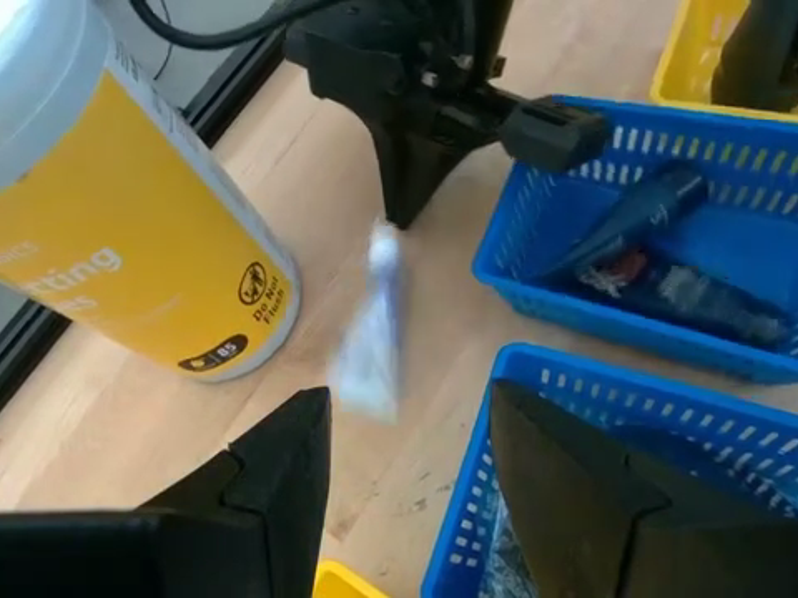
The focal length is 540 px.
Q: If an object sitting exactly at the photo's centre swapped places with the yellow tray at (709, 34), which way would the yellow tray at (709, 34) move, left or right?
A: left
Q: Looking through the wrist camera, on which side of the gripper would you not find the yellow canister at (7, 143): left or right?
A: right
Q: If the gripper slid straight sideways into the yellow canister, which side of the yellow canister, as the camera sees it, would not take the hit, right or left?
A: left
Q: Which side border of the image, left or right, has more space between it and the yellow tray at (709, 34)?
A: left
